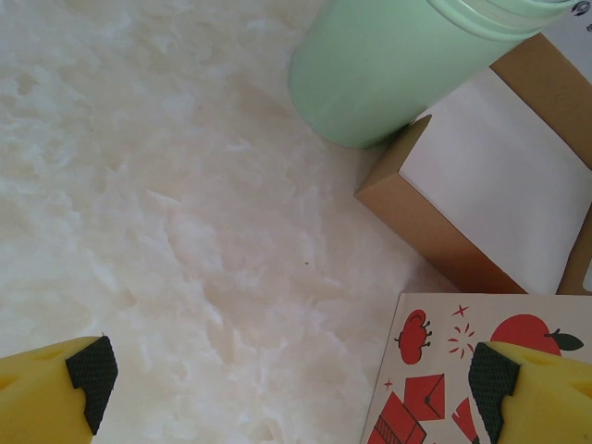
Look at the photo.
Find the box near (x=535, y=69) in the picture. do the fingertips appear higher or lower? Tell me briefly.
The fingertips are lower in the picture.
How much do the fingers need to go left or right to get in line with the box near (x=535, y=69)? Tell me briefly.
Maybe 8.7 in to the right.
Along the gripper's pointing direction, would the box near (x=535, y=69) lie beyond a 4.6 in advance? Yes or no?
Yes.
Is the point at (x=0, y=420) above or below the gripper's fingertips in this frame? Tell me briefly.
In the frame, the point at (x=0, y=420) is below the gripper's fingertips.
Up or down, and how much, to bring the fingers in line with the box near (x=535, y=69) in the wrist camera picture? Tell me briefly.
Moving 2.2 in up aligns it.
